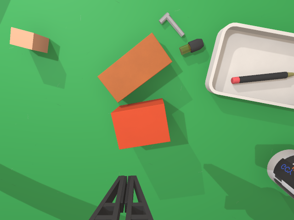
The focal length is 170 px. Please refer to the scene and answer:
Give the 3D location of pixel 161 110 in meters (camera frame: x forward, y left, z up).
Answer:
(0.224, -0.020, -0.001)

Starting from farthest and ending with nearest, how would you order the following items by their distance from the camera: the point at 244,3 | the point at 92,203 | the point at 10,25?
the point at 92,203 > the point at 10,25 > the point at 244,3

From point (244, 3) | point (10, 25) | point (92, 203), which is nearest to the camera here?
point (244, 3)

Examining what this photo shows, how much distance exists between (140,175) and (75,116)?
0.534ft

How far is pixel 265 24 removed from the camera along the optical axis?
252 millimetres

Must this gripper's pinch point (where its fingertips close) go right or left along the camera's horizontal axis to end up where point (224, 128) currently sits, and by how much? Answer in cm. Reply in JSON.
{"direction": "right", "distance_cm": 14.8}

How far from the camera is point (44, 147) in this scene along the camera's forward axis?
12.18 inches

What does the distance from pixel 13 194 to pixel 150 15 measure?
1.398 feet

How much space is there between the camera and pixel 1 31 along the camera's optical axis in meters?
0.271

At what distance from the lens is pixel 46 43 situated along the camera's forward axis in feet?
0.873

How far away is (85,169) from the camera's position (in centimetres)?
31.5

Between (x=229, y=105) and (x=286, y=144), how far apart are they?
0.125 metres

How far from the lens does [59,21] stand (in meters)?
0.264

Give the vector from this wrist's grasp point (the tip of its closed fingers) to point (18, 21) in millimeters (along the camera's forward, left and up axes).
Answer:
(148, 194, 195)

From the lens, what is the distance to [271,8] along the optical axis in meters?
0.247

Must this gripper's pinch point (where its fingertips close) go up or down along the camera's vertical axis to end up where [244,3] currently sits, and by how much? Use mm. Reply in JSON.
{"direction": "up", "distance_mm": 210}

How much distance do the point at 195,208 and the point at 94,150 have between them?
0.735ft

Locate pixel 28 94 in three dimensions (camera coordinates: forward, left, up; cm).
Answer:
(29.0, 20.9, 2.8)

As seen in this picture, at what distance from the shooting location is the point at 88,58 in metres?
0.274

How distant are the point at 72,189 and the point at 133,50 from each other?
28.8cm

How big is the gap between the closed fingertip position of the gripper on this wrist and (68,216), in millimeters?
313

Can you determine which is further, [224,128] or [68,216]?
[68,216]

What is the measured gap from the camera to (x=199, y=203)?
1.044ft

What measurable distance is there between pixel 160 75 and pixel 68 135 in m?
0.199

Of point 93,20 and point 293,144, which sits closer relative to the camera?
point 93,20

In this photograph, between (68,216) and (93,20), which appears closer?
(93,20)

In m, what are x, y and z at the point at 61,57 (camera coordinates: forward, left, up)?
(0.275, 0.143, 0.088)
